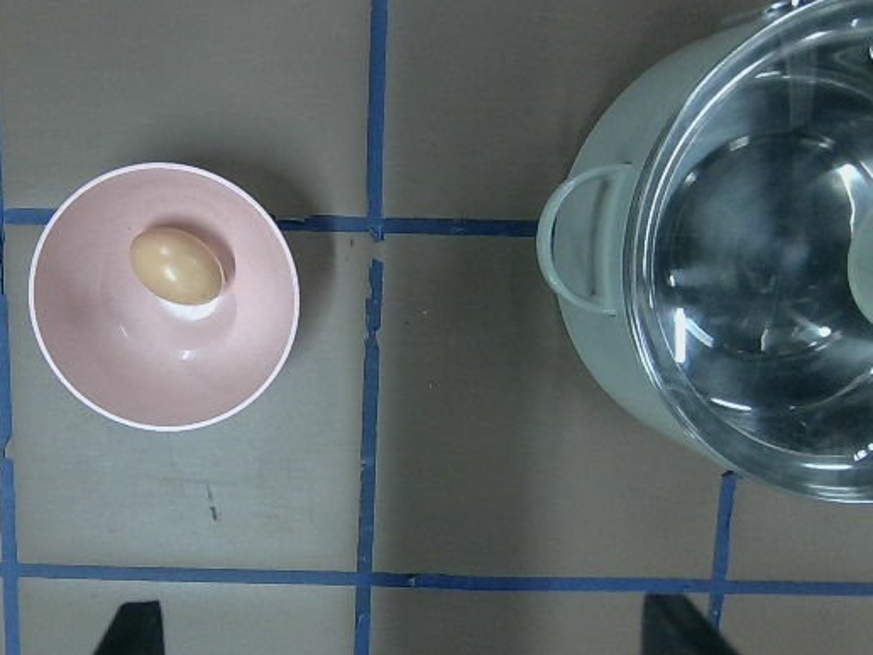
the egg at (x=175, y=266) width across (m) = 0.052
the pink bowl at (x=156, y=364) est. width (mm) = 152
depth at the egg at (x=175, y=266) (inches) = 18.2
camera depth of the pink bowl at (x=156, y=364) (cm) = 49.3
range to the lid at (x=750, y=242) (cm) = 44.5
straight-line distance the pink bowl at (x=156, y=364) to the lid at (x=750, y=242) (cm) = 35.9
